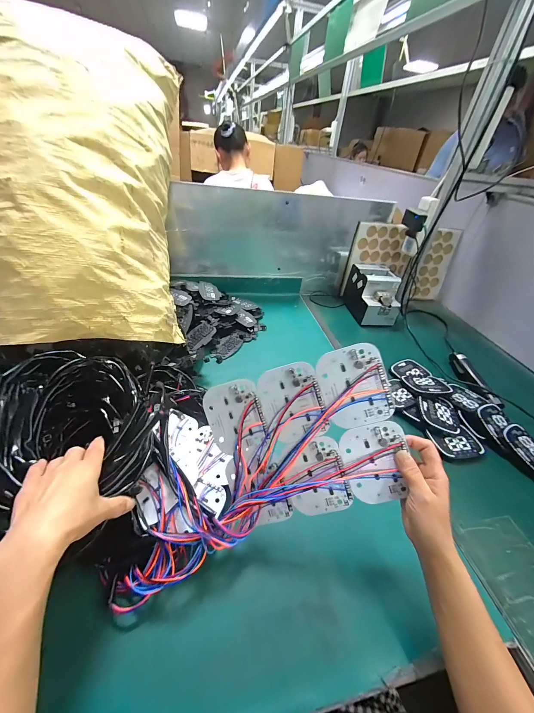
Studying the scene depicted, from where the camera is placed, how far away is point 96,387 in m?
0.437

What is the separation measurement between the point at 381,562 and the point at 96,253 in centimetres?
65.1

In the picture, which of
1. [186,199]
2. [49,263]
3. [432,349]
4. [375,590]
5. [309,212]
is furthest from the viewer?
[309,212]

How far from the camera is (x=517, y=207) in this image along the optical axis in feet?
2.737

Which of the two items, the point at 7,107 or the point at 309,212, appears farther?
the point at 309,212

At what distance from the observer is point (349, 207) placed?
3.689 feet

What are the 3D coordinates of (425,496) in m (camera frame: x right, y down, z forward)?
(0.183, 0.161, 0.314)

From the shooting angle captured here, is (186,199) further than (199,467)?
Yes

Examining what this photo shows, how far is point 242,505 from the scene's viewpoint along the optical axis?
375mm

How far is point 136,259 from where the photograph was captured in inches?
20.77

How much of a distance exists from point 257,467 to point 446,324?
3.075 feet

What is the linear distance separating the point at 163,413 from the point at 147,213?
1.446 feet

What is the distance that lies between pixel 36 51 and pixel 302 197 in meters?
0.958

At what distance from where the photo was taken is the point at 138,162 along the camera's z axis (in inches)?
21.42

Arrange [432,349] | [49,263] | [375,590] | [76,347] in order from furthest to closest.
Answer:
[432,349], [76,347], [49,263], [375,590]

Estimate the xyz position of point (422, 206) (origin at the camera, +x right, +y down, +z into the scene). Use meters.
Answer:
(0.490, -0.474, 0.859)

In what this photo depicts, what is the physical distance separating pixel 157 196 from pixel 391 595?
32.51 inches

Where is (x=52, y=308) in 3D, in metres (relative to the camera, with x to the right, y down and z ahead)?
(-0.346, -0.076, 0.439)

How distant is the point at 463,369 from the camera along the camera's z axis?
0.753 m

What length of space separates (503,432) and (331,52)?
2137 millimetres

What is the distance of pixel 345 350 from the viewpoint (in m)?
0.350

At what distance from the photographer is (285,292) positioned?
3.397ft

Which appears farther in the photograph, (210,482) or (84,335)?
(84,335)
